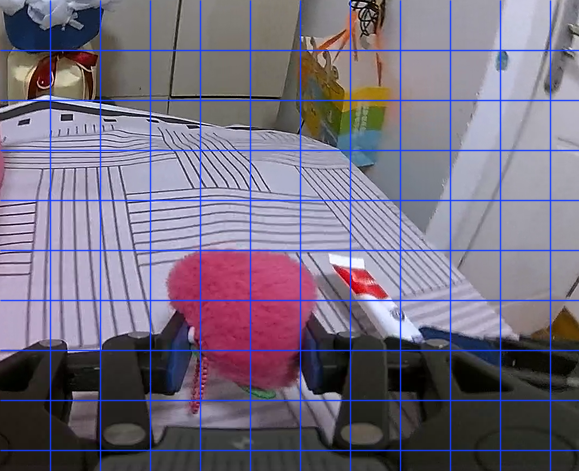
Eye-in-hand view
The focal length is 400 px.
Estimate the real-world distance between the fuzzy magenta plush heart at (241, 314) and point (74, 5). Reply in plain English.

The distance separating the fuzzy magenta plush heart at (241, 314) and point (74, 5) is roughly 673mm.

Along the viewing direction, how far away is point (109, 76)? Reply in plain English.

Point (109, 76) lies at roughly 880mm from the camera.

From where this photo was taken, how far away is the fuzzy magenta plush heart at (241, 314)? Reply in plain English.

The depth of the fuzzy magenta plush heart at (241, 314) is 133mm.

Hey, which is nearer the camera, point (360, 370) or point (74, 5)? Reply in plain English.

From the camera's viewpoint, the closer of point (360, 370) and point (74, 5) is point (360, 370).

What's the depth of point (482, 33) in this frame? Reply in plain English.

The z-distance from the camera to point (482, 33) is 563mm.

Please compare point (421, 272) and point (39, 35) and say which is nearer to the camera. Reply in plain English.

In this photo, of point (421, 272) and point (39, 35), the one closer to the camera is point (421, 272).

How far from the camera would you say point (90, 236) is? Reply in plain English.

The picture puts point (90, 236) at a depth of 252mm.

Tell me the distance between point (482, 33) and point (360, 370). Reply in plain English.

Point (482, 33) and point (360, 370) are 674mm apart.

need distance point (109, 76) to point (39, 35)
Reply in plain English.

Straight-line distance, point (109, 76) to point (39, 35): 338mm.

